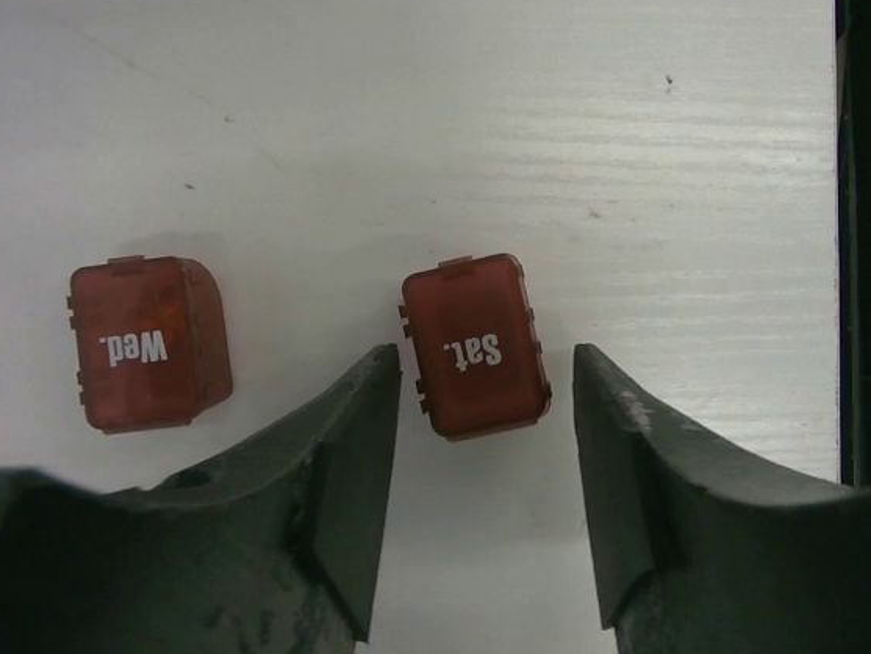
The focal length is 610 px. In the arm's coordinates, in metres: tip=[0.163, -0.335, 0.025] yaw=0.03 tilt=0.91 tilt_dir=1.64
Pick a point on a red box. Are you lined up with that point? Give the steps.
Red box: pixel (469, 313)
Going straight down, the gripper lands at: (484, 356)
Gap right in the image ≈ -0.003 m
Gap up in the image ≈ 0.010 m
Image right, in the arm's axes = (cos(yaw), sin(yaw)) = (cos(0.03), sin(0.03)) = (1.000, 0.030)
Image up, in the arm's axes = (-sin(yaw), cos(yaw)) = (-0.030, 1.000)
Move = gap right * image right + gap up * image up = -0.003 * (1.000, 0.030) + 0.010 * (-0.030, 1.000) = (-0.003, 0.010) m
Target = tip + move = (0.163, -0.335) + (-0.003, 0.010) = (0.160, -0.325) m
Distance to move = sqrt((-0.003)^2 + 0.010^2) = 0.010 m
Lined up (within 0.02 m)? 0.010 < 0.02, so yes
